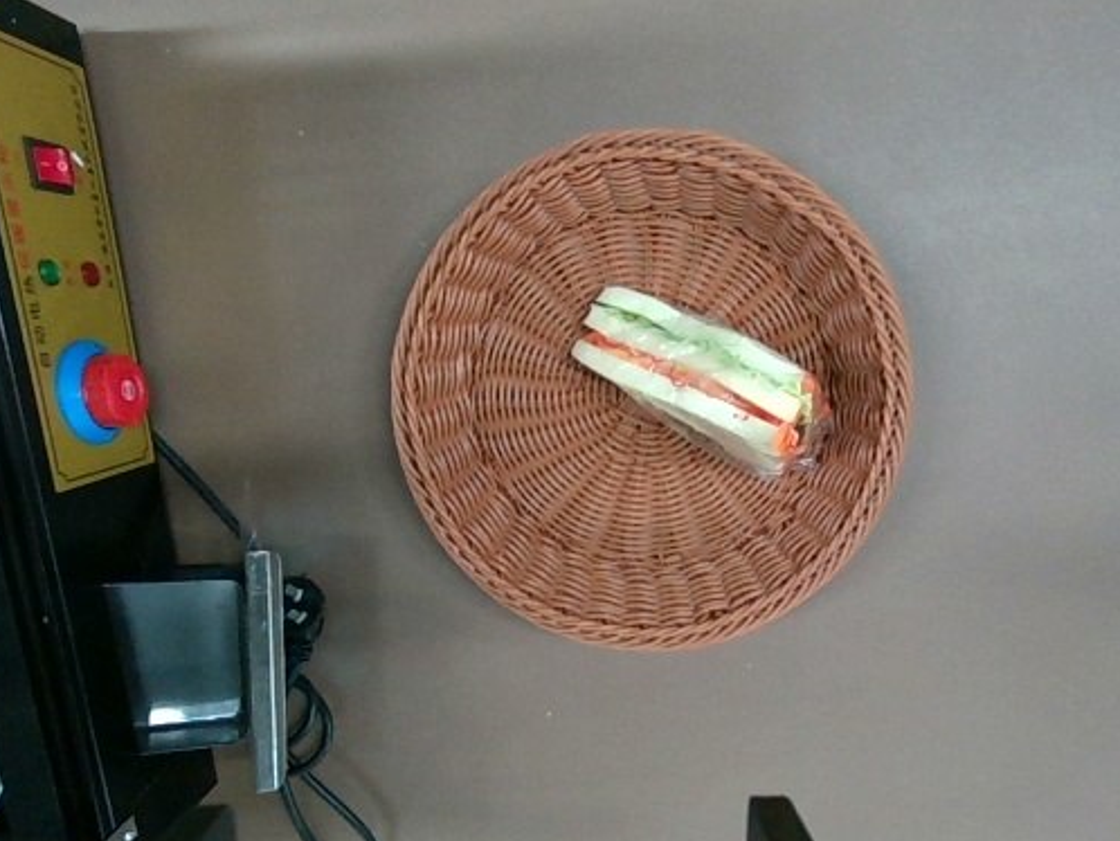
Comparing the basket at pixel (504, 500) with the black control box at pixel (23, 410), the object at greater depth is the basket.
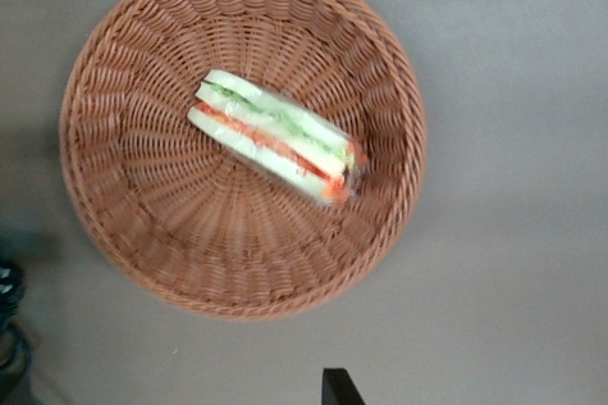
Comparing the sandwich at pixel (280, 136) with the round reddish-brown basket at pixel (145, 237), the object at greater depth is the round reddish-brown basket.
